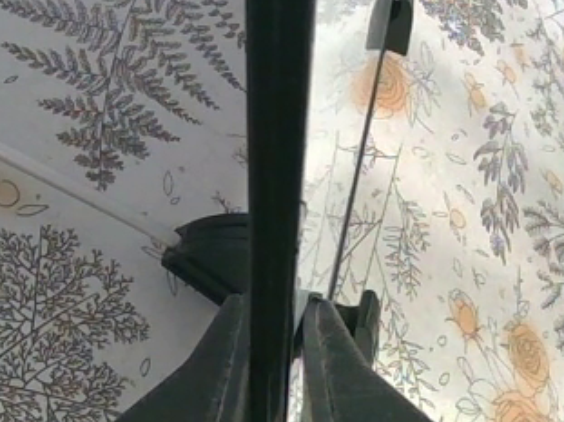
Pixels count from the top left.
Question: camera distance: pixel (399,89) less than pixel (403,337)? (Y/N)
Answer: N.

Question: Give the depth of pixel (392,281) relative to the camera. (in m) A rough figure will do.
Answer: 0.30 m.

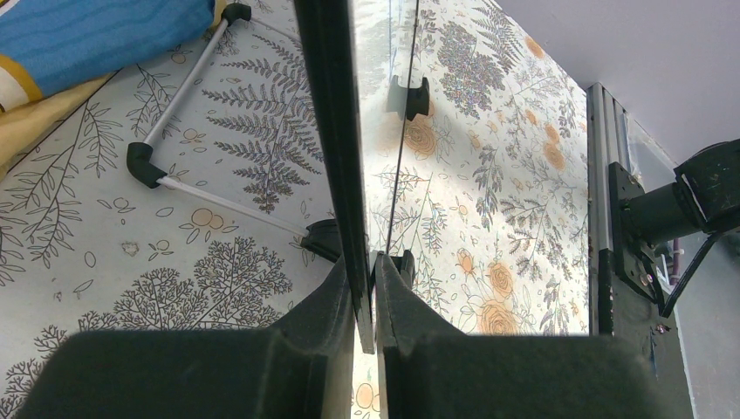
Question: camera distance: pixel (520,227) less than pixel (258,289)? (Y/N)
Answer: N.

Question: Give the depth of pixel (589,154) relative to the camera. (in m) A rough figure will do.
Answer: 0.52 m.

